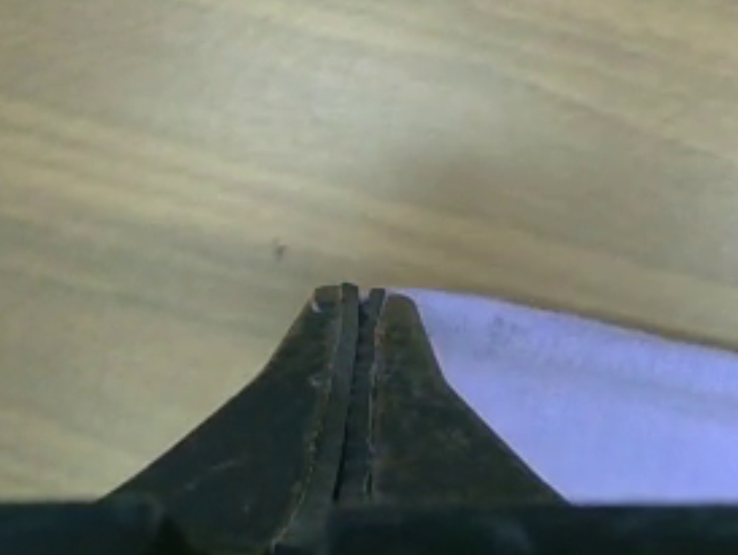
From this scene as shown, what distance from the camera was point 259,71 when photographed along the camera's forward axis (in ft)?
0.760

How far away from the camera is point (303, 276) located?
0.770 ft

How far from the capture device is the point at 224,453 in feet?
0.294

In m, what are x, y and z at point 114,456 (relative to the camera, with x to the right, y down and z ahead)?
(-0.056, 0.039, 0.239)

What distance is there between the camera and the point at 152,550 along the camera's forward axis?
0.133 ft

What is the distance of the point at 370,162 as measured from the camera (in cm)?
23.2

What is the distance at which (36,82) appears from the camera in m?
0.234

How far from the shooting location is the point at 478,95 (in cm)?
23.0

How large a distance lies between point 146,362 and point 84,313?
1.7 cm

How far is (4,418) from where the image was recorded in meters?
0.240

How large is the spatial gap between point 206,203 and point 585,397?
0.094m

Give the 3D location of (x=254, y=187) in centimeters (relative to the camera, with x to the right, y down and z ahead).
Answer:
(-2.5, -2.0, 23.4)

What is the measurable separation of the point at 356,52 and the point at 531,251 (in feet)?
0.192

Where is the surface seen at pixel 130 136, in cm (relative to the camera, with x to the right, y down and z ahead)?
(-5.3, -3.2, 23.4)

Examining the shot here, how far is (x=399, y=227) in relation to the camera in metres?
0.233

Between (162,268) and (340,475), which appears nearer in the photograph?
(340,475)

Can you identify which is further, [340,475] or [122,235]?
[122,235]

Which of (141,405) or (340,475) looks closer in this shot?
(340,475)

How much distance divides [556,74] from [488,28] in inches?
0.71

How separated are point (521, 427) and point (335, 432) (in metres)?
0.146

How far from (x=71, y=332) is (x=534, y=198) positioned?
0.107 metres
